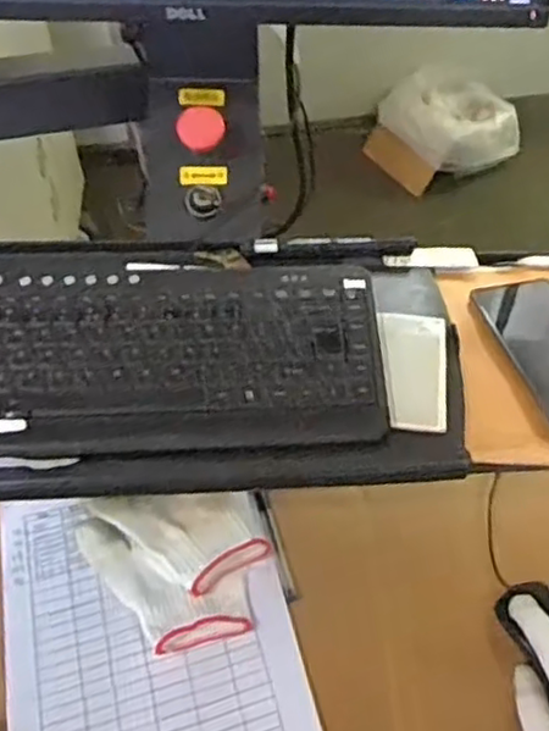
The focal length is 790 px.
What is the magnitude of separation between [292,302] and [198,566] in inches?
9.19

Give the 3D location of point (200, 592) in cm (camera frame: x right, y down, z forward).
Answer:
(-5.5, 17.5, 65.3)

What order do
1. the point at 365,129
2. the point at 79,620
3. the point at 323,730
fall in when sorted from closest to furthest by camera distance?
the point at 323,730 → the point at 79,620 → the point at 365,129

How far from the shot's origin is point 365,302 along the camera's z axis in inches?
23.44

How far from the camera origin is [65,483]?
532 mm

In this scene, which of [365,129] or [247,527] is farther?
[365,129]

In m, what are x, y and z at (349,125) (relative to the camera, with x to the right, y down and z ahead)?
(0.201, -0.647, 2.068)

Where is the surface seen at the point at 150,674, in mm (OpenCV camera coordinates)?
(-90, 230, 640)

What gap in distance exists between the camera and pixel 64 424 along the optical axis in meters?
0.55

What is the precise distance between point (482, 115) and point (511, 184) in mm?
253

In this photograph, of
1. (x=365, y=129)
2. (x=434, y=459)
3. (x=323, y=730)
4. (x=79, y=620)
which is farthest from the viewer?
(x=365, y=129)

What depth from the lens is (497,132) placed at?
1949 millimetres

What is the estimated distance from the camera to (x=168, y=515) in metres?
0.70

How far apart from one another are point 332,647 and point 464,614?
0.366 ft

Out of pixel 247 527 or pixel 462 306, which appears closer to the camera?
pixel 462 306

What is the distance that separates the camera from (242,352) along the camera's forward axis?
574 millimetres

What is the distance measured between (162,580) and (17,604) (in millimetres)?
114

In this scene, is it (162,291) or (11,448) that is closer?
(11,448)

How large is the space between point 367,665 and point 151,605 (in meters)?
0.17

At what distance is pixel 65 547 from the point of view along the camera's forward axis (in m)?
0.71

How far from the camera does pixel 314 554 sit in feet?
2.26

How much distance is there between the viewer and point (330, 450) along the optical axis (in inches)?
21.30

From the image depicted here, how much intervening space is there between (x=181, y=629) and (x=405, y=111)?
1.70m
